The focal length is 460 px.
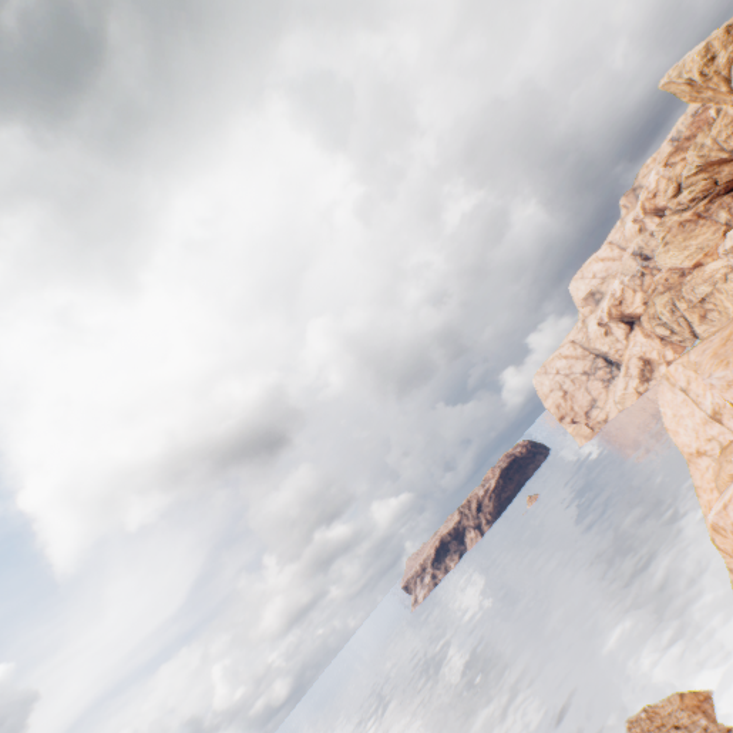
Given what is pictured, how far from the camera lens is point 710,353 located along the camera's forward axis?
101 feet

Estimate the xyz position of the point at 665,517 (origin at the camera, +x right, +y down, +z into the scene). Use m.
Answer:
(43.56, 22.51, 70.18)

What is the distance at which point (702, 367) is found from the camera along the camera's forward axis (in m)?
31.1

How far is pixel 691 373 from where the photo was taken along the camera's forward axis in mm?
35184

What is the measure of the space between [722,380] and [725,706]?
28.0 metres

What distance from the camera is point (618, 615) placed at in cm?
6037

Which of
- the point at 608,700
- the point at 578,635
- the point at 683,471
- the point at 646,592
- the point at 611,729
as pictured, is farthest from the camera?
the point at 683,471

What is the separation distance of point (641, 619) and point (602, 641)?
20.8 feet

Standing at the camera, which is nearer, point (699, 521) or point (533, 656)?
point (699, 521)

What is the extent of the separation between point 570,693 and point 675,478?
39433 millimetres

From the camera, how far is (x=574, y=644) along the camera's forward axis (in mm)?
64322

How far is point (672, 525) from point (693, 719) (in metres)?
33.5

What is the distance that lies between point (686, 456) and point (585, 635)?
38.6 metres

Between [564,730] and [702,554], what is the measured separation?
25530 millimetres

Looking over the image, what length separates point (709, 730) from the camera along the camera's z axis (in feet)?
119

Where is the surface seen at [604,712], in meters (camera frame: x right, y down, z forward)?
(24.37, 36.13, 48.35)

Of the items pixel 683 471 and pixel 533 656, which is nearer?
pixel 533 656

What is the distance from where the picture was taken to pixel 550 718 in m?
55.6

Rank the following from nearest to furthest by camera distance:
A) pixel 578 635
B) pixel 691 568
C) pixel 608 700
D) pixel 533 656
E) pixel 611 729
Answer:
1. pixel 611 729
2. pixel 608 700
3. pixel 691 568
4. pixel 578 635
5. pixel 533 656

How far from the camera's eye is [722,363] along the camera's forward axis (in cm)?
2889

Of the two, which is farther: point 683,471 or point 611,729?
point 683,471

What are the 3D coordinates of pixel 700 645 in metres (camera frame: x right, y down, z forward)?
(30.90, 26.22, 44.32)

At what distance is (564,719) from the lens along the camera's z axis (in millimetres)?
53110
